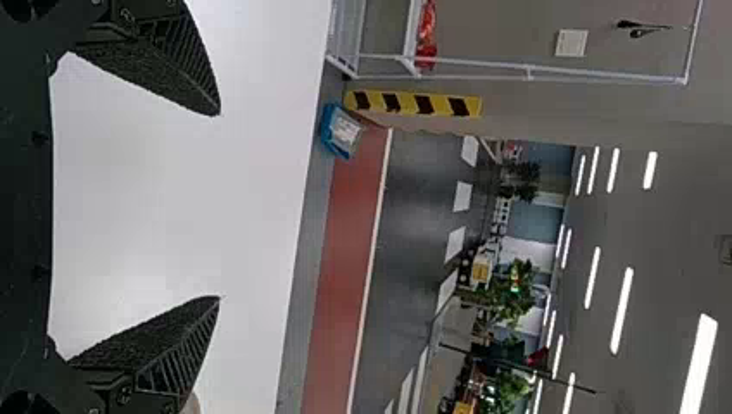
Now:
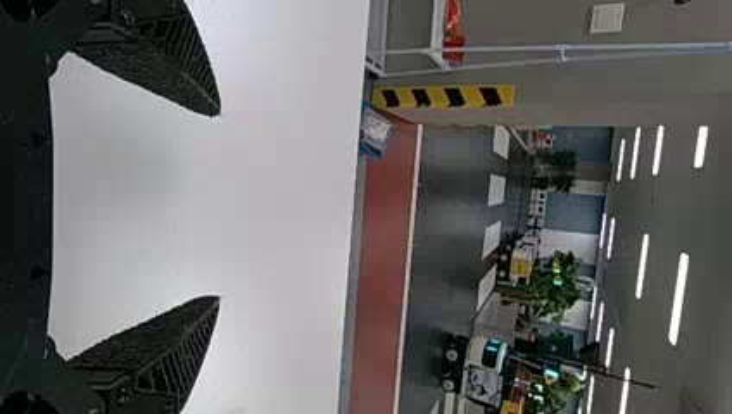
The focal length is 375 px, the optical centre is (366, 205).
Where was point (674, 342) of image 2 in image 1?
[615, 351]
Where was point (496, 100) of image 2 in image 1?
[463, 111]
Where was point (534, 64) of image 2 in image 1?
[502, 80]
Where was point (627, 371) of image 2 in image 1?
[572, 377]
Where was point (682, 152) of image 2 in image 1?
[634, 173]
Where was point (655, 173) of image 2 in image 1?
[609, 190]
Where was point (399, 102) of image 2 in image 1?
[370, 105]
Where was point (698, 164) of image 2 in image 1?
[647, 186]
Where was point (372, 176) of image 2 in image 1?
[338, 177]
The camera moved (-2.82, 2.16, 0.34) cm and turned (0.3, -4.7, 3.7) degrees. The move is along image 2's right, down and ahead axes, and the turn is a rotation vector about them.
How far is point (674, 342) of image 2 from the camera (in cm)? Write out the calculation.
In image 1: (615, 351)
Lens distortion: small
Without the rotation = (615, 351) rotated by (-0.3, 4.7, -3.7) degrees = (672, 344)
Shift in x = 672 − 674 = -2 px, too small to triangulate
Estimated depth ≈ 504.9 cm
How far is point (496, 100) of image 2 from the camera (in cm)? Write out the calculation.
In image 1: (463, 111)
Lens distortion: small
Without the rotation = (463, 111) rotated by (-0.3, 4.7, -3.7) degrees = (490, 104)
Shift in x = 490 − 496 = -6 px, too small to triangulate
Estimated depth ≈ 194.2 cm
